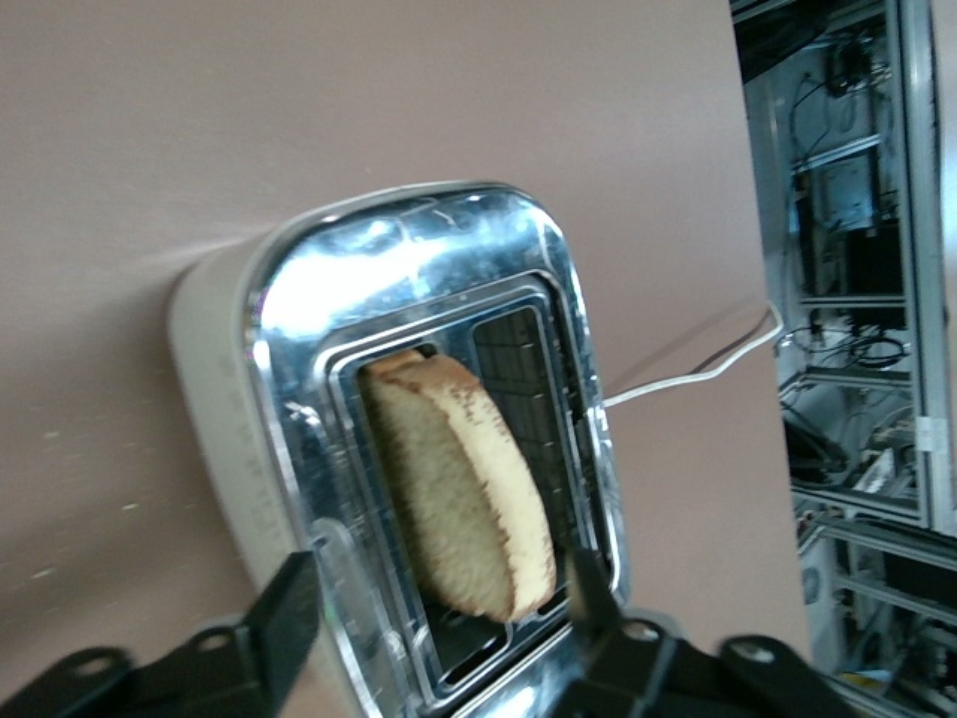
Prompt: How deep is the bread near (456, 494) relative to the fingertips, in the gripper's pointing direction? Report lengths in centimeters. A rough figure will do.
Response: 3

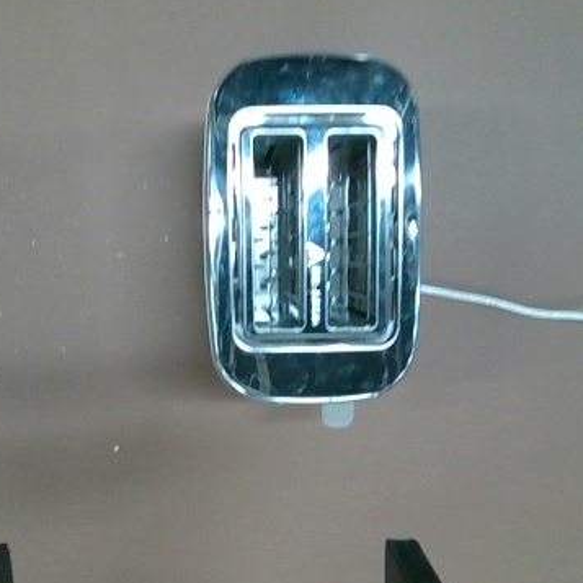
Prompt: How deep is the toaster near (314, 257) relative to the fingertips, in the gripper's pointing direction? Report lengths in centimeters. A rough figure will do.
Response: 29

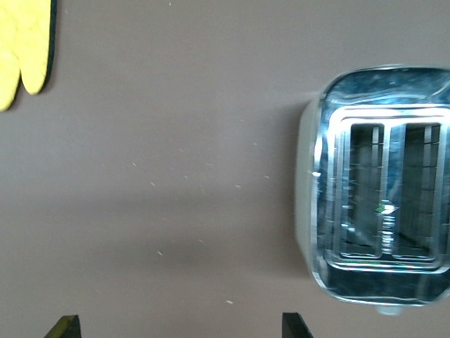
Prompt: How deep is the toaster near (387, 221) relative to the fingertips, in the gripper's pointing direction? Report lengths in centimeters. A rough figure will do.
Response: 19

